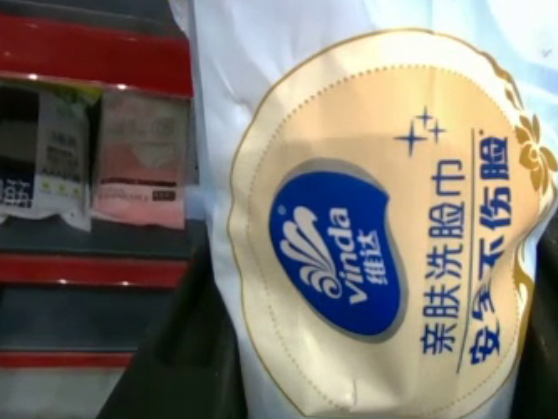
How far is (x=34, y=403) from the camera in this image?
104.2 cm

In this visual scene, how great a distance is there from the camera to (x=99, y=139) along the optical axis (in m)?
0.733

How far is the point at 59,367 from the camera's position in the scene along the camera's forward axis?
3.468 feet

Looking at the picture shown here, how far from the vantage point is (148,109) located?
2.504 ft

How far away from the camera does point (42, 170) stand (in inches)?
26.97

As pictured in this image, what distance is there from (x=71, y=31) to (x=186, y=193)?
1.257ft

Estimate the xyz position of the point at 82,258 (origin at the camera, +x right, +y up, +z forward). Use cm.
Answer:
(-24.4, -6.4, 70.6)

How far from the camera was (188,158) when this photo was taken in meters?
0.730

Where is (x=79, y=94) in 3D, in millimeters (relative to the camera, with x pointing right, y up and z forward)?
(-261, 150, 751)

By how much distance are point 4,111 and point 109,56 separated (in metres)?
0.404

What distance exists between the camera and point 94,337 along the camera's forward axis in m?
1.021

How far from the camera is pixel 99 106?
765mm

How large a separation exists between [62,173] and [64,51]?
0.374 m

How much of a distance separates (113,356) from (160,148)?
0.470 m

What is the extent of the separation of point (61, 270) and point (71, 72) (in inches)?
16.15

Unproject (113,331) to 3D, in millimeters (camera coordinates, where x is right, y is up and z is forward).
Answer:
(-302, -228, 1028)

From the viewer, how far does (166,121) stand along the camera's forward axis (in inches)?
30.05

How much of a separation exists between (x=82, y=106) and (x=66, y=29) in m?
0.425
